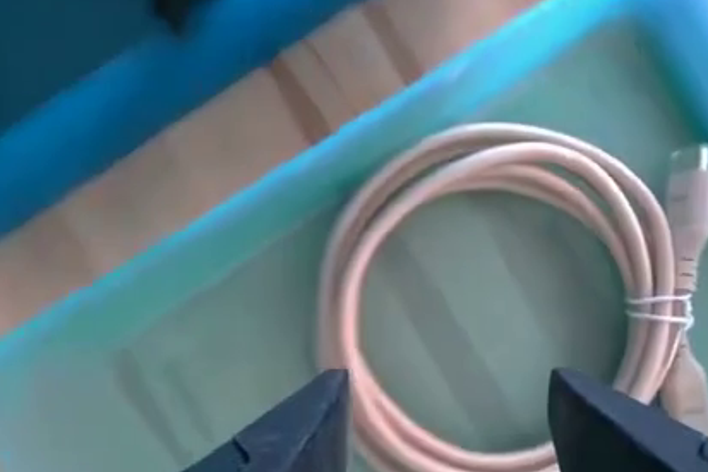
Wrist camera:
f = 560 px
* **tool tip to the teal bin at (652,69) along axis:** 5.5 in
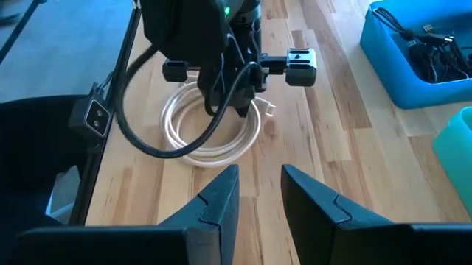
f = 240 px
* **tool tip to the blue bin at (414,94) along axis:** 9.4 in
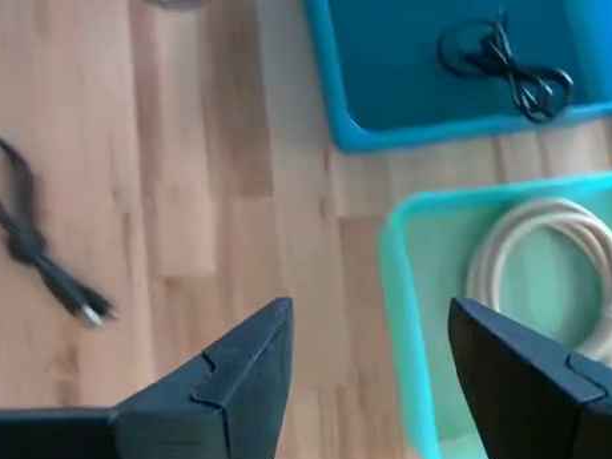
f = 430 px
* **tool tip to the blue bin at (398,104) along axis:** 10.1 in
